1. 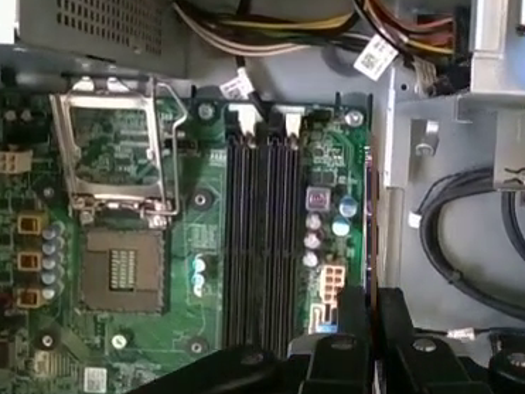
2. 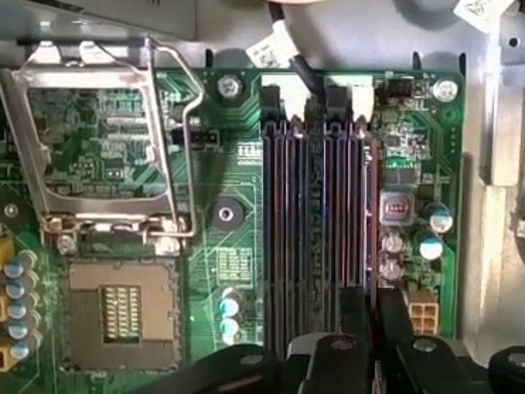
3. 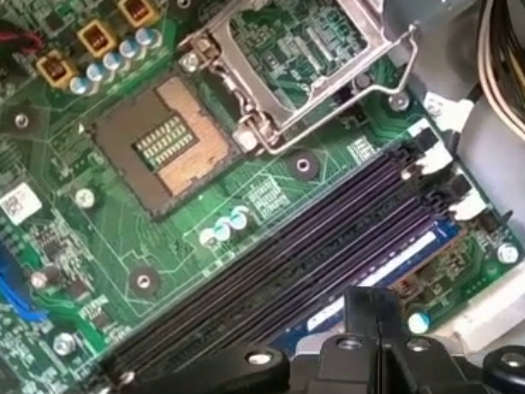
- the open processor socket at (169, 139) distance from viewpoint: 8.2 inches
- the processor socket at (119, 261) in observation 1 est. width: 1.6 inches
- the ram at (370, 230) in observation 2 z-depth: 7.4 inches
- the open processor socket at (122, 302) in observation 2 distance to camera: 7.8 inches
